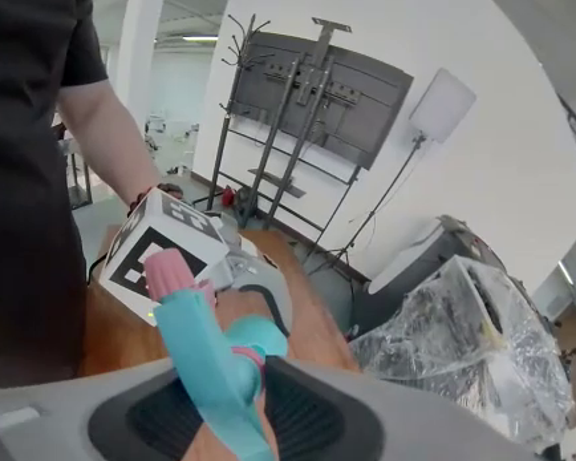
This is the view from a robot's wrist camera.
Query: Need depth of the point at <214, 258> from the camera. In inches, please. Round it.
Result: 5 in
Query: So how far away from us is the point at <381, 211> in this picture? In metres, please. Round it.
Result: 1.50 m
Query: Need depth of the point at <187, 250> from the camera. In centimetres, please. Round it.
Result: 11 cm
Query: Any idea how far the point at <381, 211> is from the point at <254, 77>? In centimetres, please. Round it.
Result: 132 cm
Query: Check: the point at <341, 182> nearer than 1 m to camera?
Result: Nope
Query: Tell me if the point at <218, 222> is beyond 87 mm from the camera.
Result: Yep
